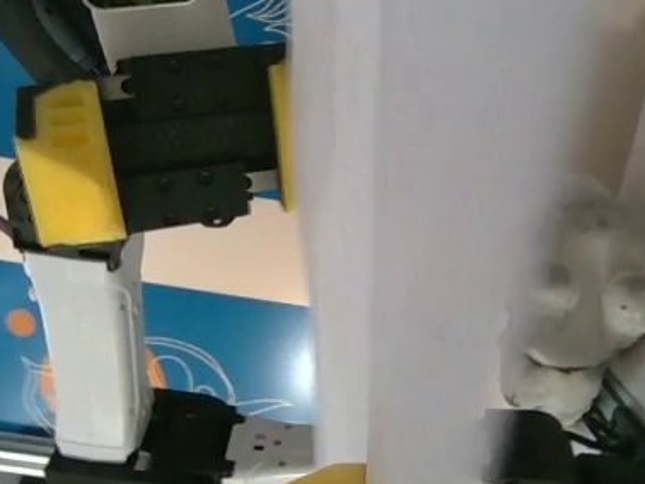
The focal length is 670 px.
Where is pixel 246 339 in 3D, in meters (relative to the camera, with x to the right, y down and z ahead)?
(-0.091, 0.119, 0.818)

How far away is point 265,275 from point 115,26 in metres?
0.54

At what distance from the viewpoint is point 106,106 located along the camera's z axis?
0.26 meters

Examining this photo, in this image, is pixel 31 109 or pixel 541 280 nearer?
pixel 31 109

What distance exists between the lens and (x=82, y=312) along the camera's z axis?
407 mm

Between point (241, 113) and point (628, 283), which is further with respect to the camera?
point (628, 283)

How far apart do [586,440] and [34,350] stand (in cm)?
65.8

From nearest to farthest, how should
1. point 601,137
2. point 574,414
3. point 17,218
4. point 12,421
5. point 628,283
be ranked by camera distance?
point 17,218 → point 628,283 → point 574,414 → point 601,137 → point 12,421

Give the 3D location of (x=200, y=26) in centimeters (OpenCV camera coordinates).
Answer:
(-4.7, -8.3, 26.2)

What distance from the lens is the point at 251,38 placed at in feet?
2.38

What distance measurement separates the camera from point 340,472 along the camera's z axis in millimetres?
85

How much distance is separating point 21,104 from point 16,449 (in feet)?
2.67

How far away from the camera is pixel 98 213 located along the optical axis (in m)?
0.22

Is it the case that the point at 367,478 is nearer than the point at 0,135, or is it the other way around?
the point at 367,478

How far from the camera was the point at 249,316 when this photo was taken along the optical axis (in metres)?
0.81

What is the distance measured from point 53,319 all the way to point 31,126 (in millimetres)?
227

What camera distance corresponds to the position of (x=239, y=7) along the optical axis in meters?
0.72

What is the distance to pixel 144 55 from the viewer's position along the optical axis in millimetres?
256

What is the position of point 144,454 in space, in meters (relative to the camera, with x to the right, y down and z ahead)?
(-0.129, 0.155, 0.492)

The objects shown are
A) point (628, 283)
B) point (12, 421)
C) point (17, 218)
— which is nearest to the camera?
point (17, 218)

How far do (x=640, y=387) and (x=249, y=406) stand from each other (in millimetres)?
476

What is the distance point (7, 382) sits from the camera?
2.890ft

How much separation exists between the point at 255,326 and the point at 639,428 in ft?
1.44
